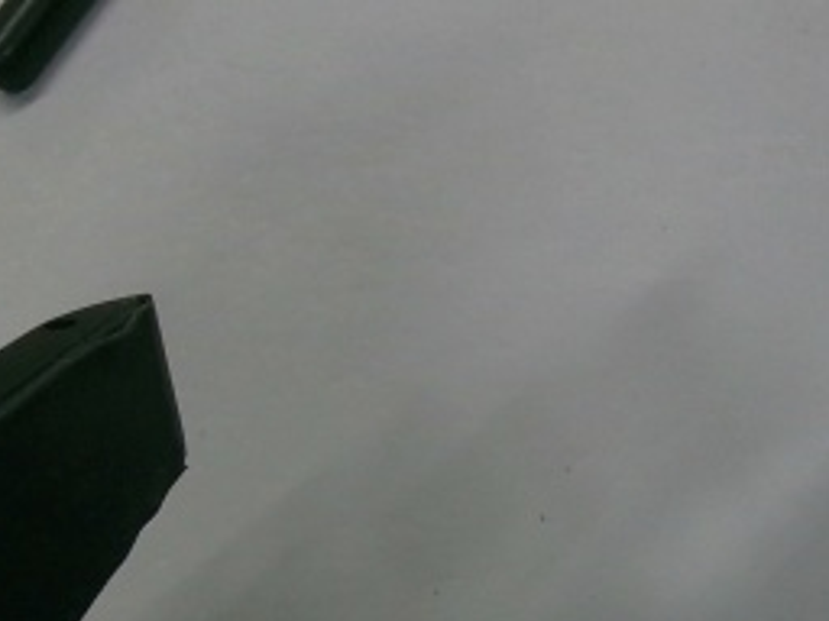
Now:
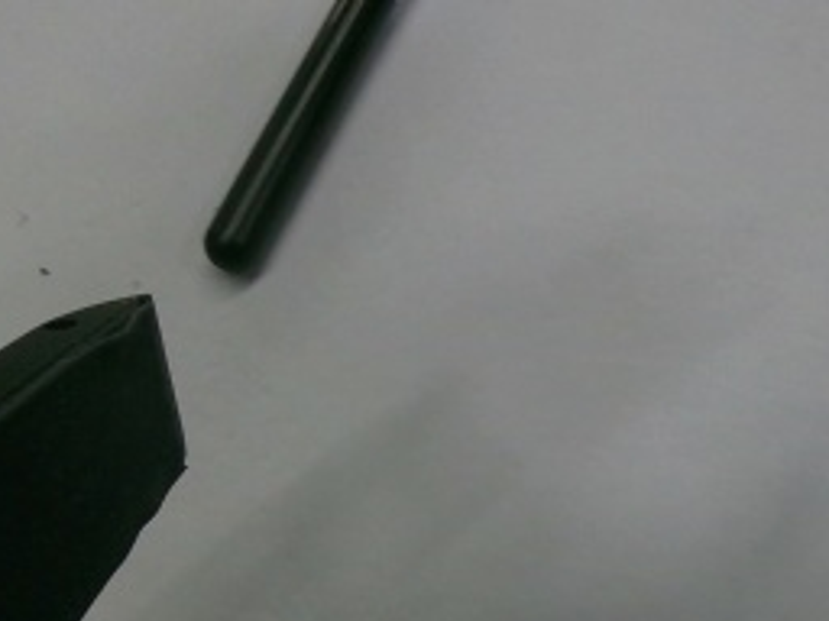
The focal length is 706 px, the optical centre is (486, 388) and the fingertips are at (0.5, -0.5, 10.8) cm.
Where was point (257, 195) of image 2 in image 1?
[28, 12]
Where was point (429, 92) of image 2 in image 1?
out of view
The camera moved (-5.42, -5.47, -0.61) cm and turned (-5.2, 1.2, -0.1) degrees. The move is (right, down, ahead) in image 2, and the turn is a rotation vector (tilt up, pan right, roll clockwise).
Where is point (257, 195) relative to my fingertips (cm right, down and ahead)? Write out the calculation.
In image 1: (28, 12)
Lens distortion: small
Corrected for the turn = (28, 12) rotated by (5.2, -1.2, 0.1) degrees = (-19, -82)
Shift in y = -82 − 195 = -277 px
Pixels from centre = -82 − 388 = -470 px
Depth = (focal length × move down − pixels from centre × move ahead) / shift = (706 × (-5.47) − (-470) × (-0.61)) / (-277) = (-3861.82 − 286.7) / (-277) = -4148.52 / (-277) = 15.0 cm
Right of the camera = (x − centre x) × depth / focal length = (257 − 486) × 15.0 / 706 = -4.9 cm
Down from the camera = (y − centre y) × depth / focal length = (195 − 388) × 15.0 / 706 = -4.1 cm
From the fingertips = (right, down, depth) − fingertips = (-4.9, -4.1, 15.0) − (0.5, -0.5, 10.8) = (-5.4, -3.6, 4.2) cm
Between the fingers? no
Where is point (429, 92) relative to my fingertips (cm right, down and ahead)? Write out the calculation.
In image 1: out of view, so can't triangulate
Estimated depth ≈ 16.4 cm
Right of the camera = (x − centre x) × depth / focal length = (429 − 486) × 16.4 / 706 = -1.3 cm
Down from the camera = (y − centre y) × depth / focal length = (92 − 388) × 16.4 / 706 = -6.9 cm
From the fingertips = (right, down, depth) − fingertips = (-1.3, -6.9, 16.4) − (0.5, -0.5, 10.8) = (-1.8, -6.4, 5.6) cm
Between the fingers? no
